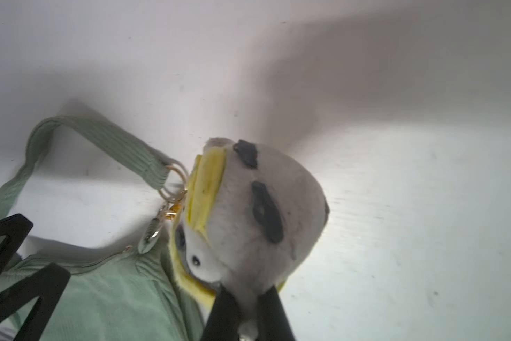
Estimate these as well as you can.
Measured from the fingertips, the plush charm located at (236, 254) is 3.1 cm away.
